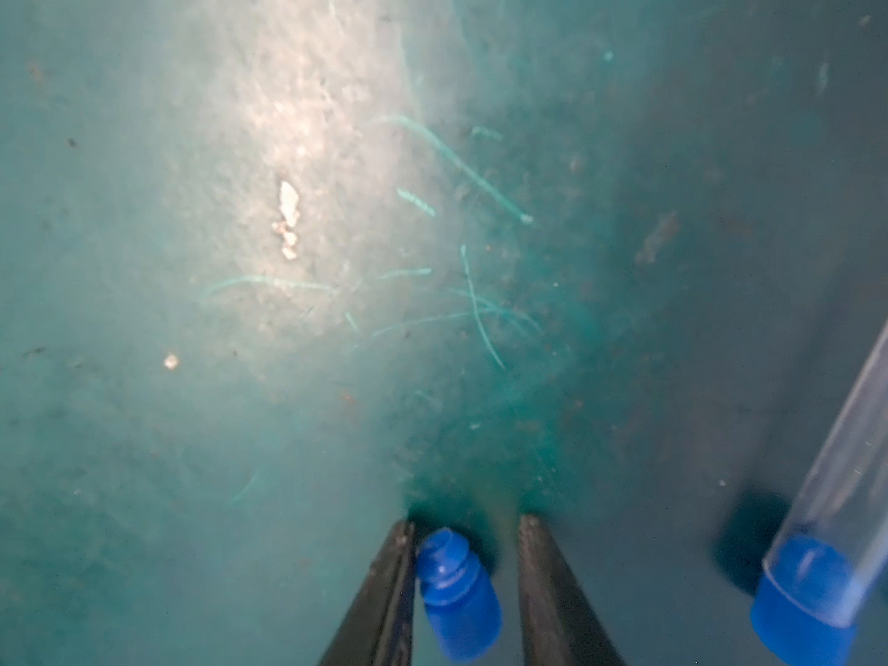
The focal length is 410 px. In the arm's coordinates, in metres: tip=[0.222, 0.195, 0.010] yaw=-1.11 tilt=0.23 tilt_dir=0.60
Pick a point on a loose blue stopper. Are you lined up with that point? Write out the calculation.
Loose blue stopper: at (458, 599)
Going straight down, the gripper lands at: (459, 548)
Error right in the image ≈ 0.000 m
Error up in the image ≈ -0.004 m
Image right, in the arm's axes = (cos(yaw), sin(yaw)) = (cos(-1.11), sin(-1.11)) = (0.445, -0.896)
Image up, in the arm's axes = (-sin(yaw), cos(yaw)) = (0.896, 0.445)
Move = error right × image right + error up × image up = 0.000 × (0.445, -0.896) + (-0.004) × (0.896, 0.445) = (-0.004, -0.002) m
Goal = tip + move = (0.222, 0.195) + (-0.004, -0.002) = (0.218, 0.193) m
Distance to move = √((-0.004)² + (-0.002)²) = 0.004 m
Lined up (within 0.02 m)? 0.004 < 0.02, so yes
